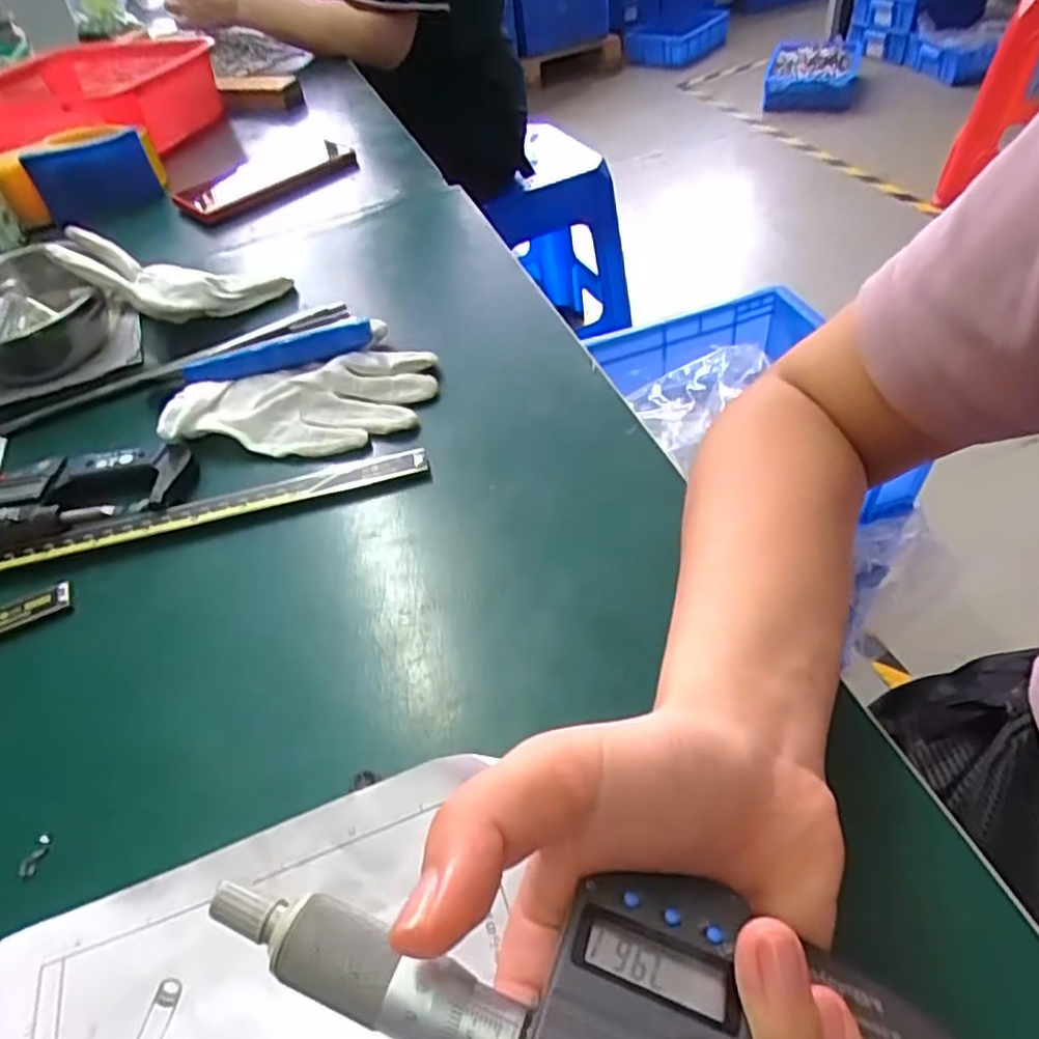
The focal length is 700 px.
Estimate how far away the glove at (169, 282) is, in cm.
47.4
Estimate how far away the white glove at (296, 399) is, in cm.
41.1
